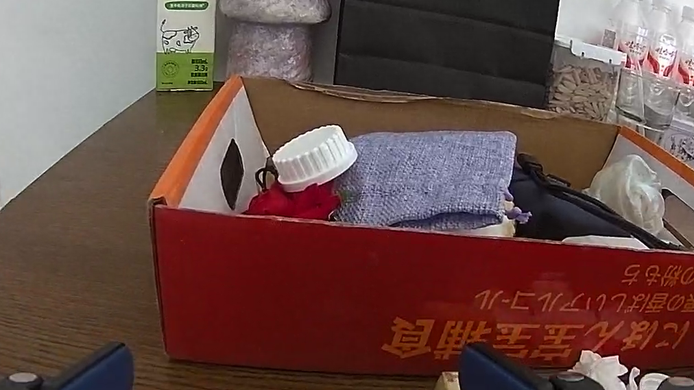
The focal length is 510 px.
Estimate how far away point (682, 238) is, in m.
0.282
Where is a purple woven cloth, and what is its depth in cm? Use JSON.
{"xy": [409, 180], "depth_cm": 23.4}
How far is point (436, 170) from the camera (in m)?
0.238
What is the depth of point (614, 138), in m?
0.377
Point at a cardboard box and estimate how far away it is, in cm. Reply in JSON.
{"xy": [268, 292], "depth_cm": 18.0}
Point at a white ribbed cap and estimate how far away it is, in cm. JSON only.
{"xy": [321, 153], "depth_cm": 23.6}
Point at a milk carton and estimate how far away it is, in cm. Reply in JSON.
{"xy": [184, 4], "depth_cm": 56.1}
